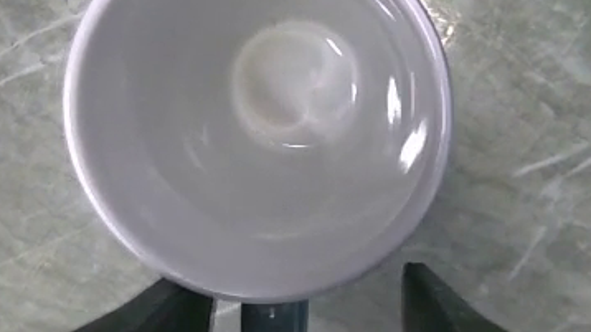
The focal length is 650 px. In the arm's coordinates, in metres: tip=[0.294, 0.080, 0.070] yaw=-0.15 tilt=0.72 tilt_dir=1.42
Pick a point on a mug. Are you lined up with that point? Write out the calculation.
Mug: at (260, 98)
Where the gripper would land if lowered vertically: (307, 274)
Gap right in the image: about -0.010 m
Gap up in the image: about 0.040 m
Image right, in the arm's axes = (cos(yaw), sin(yaw)) = (cos(-0.15), sin(-0.15)) = (0.989, -0.149)
Image up, in the arm's axes = (-sin(yaw), cos(yaw)) = (0.149, 0.989)
Move = gap right * image right + gap up * image up = -0.010 * (0.989, -0.149) + 0.040 * (0.149, 0.989) = (-0.004, 0.041) m
Goal = tip + move = (0.294, 0.080) + (-0.004, 0.041) = (0.290, 0.121) m
Length of the move = sqrt((-0.004)^2 + 0.041^2) = 0.041 m
Lined up (within 0.02 m)? 0.041 >= 0.02, so no
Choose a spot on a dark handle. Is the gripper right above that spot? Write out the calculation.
Dark handle: at (271, 326)
Where the gripper would land if lowered vertically: (307, 274)
Gap right in the image: about -0.008 m
Gap up in the image: about -0.010 m
Image right, in the arm's axes = (cos(yaw), sin(yaw)) = (cos(-0.15), sin(-0.15)) = (0.989, -0.149)
Image up, in the arm's axes = (-sin(yaw), cos(yaw)) = (0.149, 0.989)
Move = gap right * image right + gap up * image up = -0.008 * (0.989, -0.149) + (-0.010) * (0.149, 0.989) = (-0.009, -0.009) m
Goal = tip + move = (0.294, 0.080) + (-0.009, -0.009) = (0.285, 0.071) m
Length of the move = sqrt((-0.009)^2 + (-0.009)^2) = 0.013 m
Lined up (within 0.02 m)? 0.013 < 0.02, so yes
